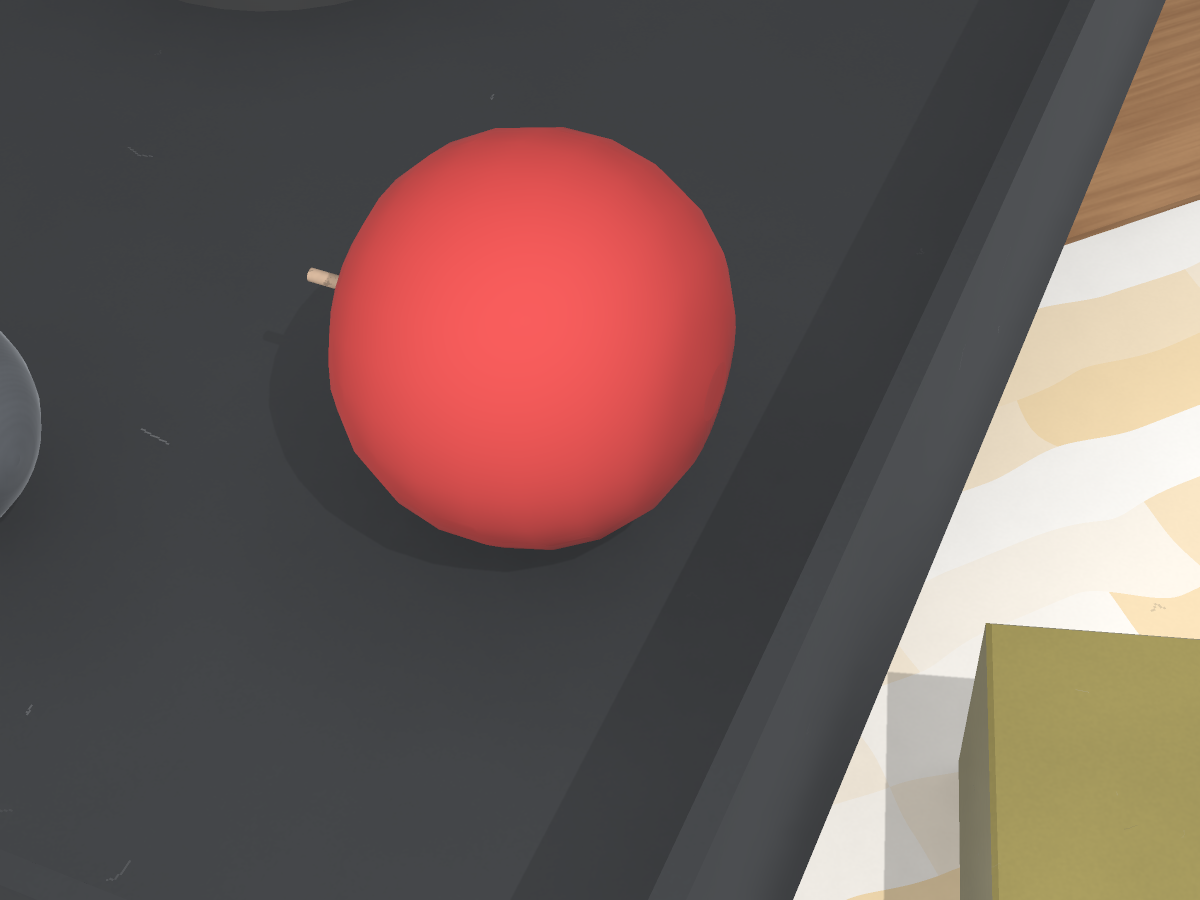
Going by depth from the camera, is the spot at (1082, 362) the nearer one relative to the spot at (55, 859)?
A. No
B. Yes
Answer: A.
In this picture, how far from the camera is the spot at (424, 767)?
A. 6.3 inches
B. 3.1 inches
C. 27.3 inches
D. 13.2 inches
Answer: D.
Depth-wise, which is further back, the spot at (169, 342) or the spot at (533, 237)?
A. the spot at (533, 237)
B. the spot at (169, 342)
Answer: B.
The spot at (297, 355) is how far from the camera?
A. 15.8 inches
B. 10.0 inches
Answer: A.
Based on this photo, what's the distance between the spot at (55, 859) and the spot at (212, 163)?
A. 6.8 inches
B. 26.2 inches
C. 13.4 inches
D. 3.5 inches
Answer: A.
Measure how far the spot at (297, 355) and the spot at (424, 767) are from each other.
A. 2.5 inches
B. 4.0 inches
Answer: B.
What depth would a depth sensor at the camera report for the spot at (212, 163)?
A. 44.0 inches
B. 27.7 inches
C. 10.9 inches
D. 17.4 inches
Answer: D.
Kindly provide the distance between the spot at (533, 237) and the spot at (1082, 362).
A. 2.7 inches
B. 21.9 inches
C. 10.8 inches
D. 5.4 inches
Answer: D.
